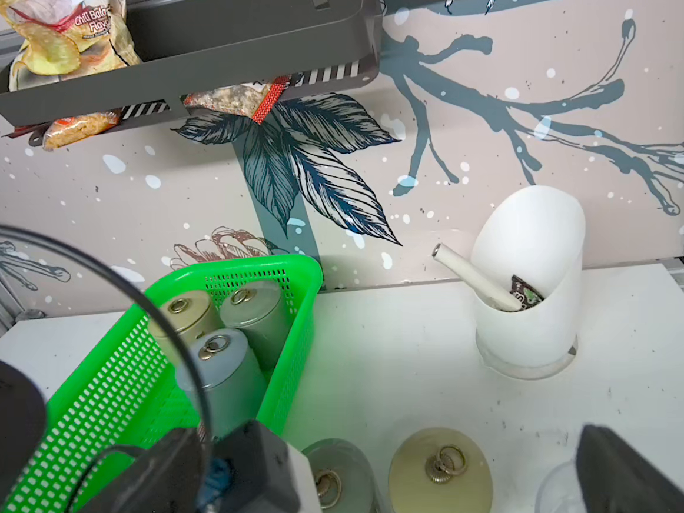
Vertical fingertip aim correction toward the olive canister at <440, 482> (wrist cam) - down
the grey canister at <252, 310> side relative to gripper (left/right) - left
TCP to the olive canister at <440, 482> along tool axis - 0.12 metres
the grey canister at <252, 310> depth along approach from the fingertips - 0.33 metres
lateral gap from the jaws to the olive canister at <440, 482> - right by 0.04 metres
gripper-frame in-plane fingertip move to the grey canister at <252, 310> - left by 0.17 metres / down by 0.23 metres
